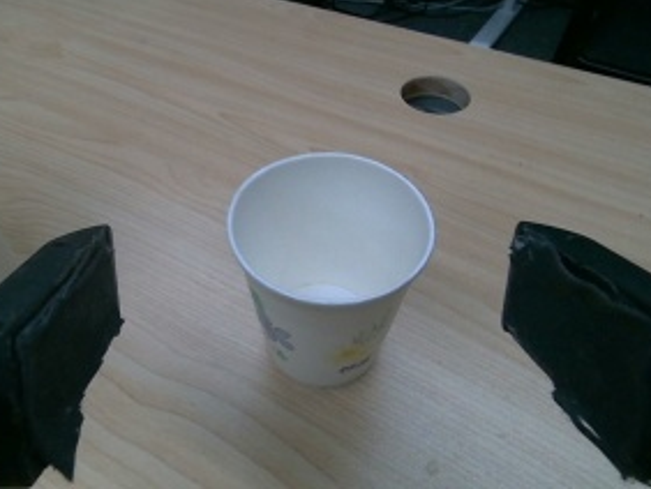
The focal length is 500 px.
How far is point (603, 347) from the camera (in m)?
0.071
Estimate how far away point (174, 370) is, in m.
0.227
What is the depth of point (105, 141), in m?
0.345
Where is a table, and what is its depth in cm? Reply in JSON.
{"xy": [432, 93], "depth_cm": 38.3}
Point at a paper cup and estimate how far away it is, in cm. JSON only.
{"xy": [331, 266], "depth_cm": 23.3}
